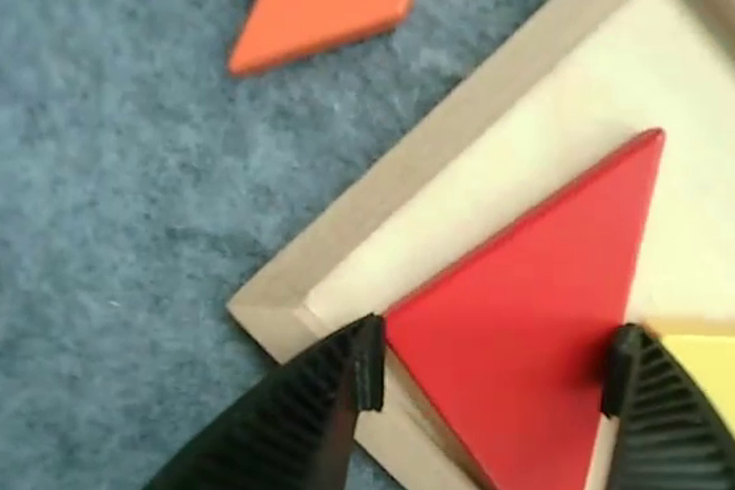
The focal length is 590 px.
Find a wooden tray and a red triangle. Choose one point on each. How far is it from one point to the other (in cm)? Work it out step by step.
Wooden tray: pixel (677, 33), depth: about 11.8 cm
Red triangle: pixel (502, 340), depth: about 12.0 cm
Offset across the image: about 7.0 cm
Depth offset = 12.0 - 11.8 = 0.2 cm
Total distance = sqrt(offset across the image^2 + depth offset^2) = sqrt(7.0^2 + 0.2^2) = 7.0 cm
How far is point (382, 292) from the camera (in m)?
0.123
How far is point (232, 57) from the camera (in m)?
0.110
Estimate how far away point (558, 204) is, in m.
0.116
